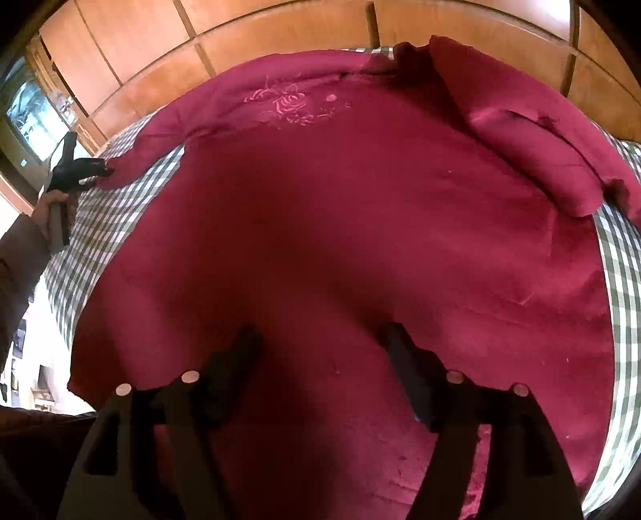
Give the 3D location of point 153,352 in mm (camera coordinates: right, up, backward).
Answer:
(-110, -55, -130)

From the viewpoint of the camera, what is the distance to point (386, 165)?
0.16m

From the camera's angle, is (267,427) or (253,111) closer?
(267,427)

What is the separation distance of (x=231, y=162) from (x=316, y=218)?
10.6 cm

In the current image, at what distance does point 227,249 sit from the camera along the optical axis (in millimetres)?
152

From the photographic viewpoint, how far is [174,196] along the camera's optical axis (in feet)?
0.63

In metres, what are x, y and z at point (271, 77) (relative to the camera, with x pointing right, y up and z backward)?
(-0.051, 0.205, -0.199)

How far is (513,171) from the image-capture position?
0.13 m

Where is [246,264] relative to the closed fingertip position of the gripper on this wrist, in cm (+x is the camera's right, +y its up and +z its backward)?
(-4.5, 4.0, -1.5)

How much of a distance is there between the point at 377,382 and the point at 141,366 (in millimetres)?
151

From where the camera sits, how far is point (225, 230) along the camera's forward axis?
15.9 centimetres

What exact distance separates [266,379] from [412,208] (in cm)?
12.6

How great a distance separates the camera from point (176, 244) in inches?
6.52

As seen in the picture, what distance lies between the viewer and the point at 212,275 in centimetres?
14.6

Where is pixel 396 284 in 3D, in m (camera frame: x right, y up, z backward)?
(0.040, -0.008, -0.122)

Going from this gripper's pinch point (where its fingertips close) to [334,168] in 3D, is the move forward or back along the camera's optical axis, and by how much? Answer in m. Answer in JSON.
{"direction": "forward", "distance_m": 0.034}

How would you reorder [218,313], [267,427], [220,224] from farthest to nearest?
[220,224] > [218,313] > [267,427]

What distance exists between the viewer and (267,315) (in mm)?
128

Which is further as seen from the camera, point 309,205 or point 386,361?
point 309,205

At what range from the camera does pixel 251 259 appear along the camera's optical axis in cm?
14.5

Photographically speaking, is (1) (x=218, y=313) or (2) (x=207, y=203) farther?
(2) (x=207, y=203)

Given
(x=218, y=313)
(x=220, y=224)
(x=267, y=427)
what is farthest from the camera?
(x=220, y=224)

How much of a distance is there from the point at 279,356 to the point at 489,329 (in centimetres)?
10.9

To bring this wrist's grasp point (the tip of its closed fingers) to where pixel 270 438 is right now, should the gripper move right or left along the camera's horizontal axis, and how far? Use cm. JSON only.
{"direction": "left", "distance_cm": 2.5}

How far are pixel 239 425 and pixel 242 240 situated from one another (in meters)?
0.11

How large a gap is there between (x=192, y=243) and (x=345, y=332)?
125mm

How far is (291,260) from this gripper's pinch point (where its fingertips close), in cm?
4.6
